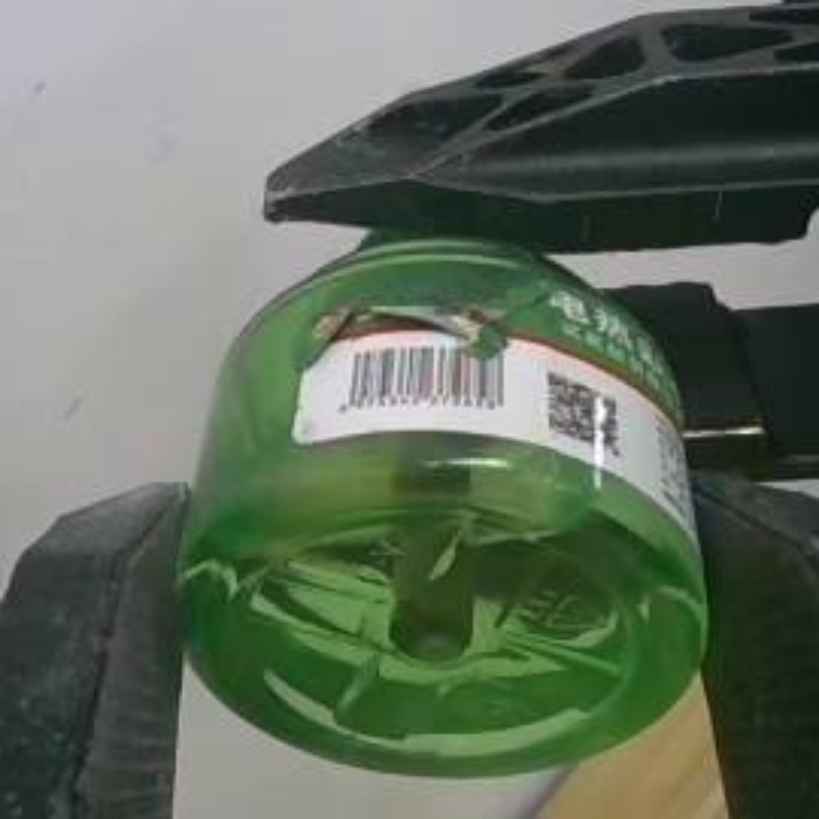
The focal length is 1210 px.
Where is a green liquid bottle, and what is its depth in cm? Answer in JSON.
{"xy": [441, 556], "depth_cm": 8.6}
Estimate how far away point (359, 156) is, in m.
0.107
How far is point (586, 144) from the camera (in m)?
0.105
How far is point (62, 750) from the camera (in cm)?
6.4
